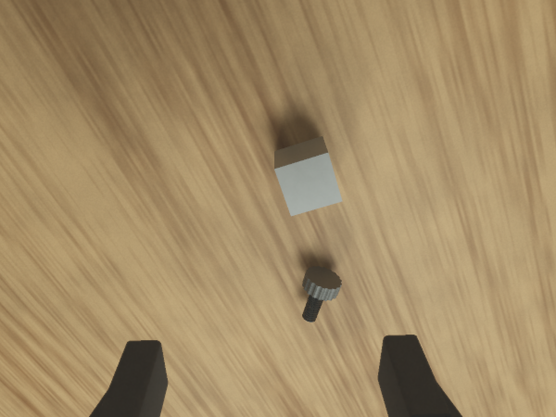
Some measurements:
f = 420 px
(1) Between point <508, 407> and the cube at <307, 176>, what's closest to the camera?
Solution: the cube at <307, 176>
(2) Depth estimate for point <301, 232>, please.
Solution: 21.3 centimetres
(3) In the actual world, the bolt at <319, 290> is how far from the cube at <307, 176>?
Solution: 6.3 centimetres
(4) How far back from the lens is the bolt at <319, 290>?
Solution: 20.7 centimetres
